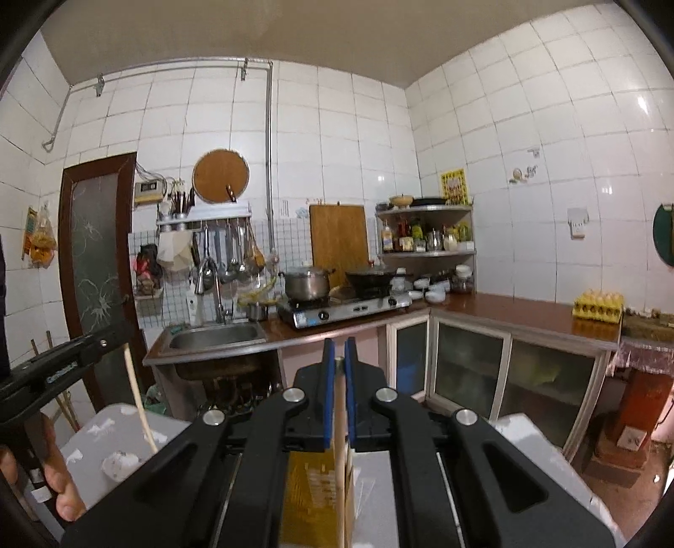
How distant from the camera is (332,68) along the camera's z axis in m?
1.715

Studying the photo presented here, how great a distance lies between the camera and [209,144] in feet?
4.537

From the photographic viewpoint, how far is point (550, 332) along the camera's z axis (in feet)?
2.632

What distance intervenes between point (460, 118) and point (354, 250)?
4.586 ft

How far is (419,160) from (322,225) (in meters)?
1.167

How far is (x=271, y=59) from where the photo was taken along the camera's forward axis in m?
1.466

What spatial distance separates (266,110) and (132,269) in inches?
55.02

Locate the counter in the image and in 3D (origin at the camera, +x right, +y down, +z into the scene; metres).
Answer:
(506, 310), at (0.922, 0.184, 1.201)

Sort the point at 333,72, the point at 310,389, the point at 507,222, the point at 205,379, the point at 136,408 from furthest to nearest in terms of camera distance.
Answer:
the point at 333,72
the point at 507,222
the point at 205,379
the point at 136,408
the point at 310,389

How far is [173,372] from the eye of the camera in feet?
3.442

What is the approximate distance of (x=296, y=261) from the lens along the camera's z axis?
1.699 meters

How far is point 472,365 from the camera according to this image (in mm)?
1248

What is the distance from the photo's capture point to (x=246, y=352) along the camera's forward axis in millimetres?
1008

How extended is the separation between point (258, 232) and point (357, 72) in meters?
1.703

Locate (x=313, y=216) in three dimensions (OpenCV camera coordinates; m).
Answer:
(-0.167, -0.404, 1.718)

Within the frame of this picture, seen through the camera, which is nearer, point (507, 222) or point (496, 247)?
point (507, 222)

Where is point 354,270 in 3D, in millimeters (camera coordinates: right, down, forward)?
(100, -36, 1567)

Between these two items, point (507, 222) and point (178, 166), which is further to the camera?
point (507, 222)
